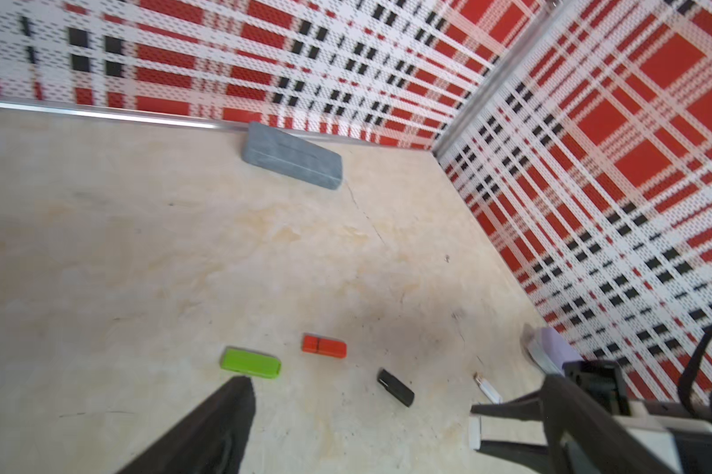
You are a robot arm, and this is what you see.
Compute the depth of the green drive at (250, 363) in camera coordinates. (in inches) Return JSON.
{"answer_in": 12.4}
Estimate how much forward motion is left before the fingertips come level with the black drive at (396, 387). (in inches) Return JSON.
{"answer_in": 7.7}
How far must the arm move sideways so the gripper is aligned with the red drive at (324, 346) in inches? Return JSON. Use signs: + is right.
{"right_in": -3.4}
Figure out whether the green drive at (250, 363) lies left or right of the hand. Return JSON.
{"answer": "left"}
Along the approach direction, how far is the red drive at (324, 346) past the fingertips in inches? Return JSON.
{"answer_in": 8.0}
